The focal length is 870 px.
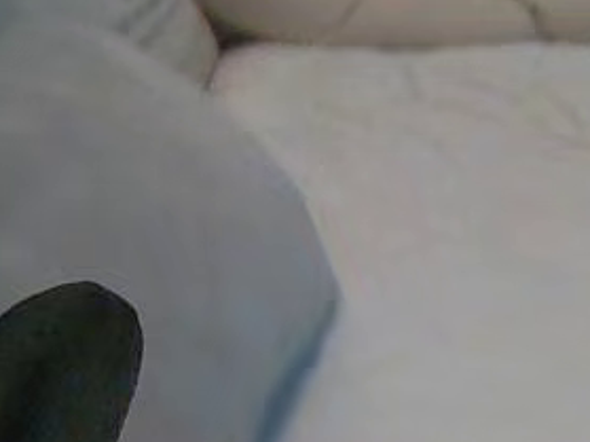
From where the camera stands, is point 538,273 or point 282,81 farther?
point 282,81

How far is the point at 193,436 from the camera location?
0.287 meters

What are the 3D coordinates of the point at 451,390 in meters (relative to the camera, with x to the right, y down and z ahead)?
(0.078, 0.085, 0.423)

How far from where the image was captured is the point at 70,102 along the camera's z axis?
32.3 cm

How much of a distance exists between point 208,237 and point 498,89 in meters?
0.670

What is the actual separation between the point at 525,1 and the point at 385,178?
1.963 feet

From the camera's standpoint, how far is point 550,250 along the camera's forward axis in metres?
0.577

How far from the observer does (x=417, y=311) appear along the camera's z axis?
0.495 m

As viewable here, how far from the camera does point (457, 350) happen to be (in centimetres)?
45.9

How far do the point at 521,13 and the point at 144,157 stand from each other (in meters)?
0.951

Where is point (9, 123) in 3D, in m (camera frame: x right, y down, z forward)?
(-0.094, -0.032, 0.290)

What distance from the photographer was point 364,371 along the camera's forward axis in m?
0.438

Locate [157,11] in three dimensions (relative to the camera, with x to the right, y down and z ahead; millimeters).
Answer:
(-118, -179, 756)

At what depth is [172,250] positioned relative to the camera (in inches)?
12.24

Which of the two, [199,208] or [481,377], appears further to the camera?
[481,377]

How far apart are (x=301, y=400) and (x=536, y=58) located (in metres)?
0.765

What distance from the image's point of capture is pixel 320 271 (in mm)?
455

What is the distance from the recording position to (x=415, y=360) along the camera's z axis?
1.467 feet

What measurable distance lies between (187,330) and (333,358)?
164 mm

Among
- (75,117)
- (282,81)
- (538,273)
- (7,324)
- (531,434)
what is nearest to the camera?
(7,324)

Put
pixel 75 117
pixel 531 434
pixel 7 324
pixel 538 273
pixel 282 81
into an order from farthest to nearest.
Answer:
1. pixel 282 81
2. pixel 538 273
3. pixel 531 434
4. pixel 75 117
5. pixel 7 324

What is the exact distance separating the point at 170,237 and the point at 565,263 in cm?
33.4

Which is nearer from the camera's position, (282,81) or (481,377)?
(481,377)
